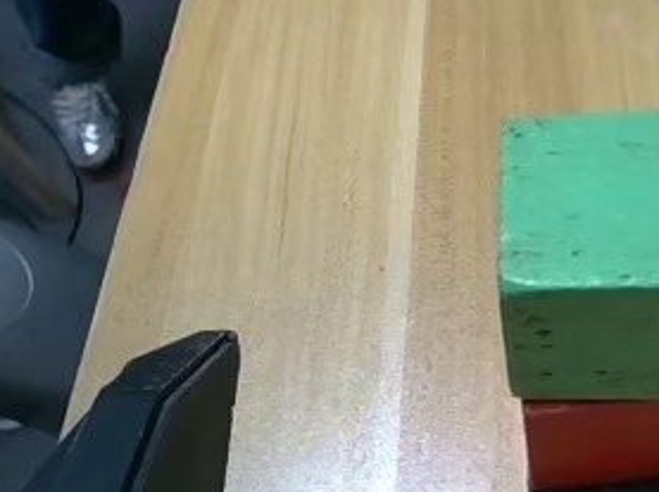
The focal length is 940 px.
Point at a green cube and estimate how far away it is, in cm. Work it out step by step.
Pixel: (617, 222)
Edges: (619, 115), (619, 398)
Span in pixels = 398 - 115 = 283 px
Actual span: about 5.1 cm
Distance from the camera = focal length * actual span / span in pixels = 940 * 5.1 / 283 = 16.9 cm
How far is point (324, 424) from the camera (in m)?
0.230
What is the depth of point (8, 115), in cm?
143.5
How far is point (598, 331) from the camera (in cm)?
15.9
